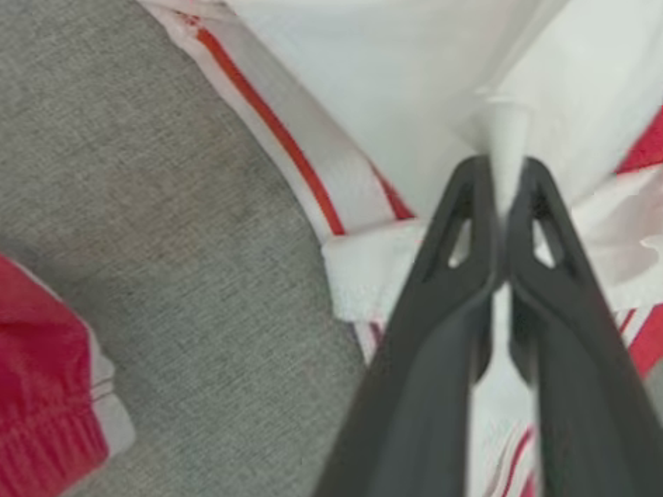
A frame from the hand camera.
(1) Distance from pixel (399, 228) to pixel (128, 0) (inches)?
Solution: about 3.7 inches
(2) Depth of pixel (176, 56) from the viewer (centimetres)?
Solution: about 19.0 centimetres
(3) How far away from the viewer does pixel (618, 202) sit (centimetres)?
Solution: about 20.8 centimetres
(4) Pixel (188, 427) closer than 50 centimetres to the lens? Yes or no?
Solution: yes
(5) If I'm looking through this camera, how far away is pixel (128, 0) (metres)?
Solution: about 0.185 metres
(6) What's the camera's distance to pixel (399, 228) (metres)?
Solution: about 0.197 metres
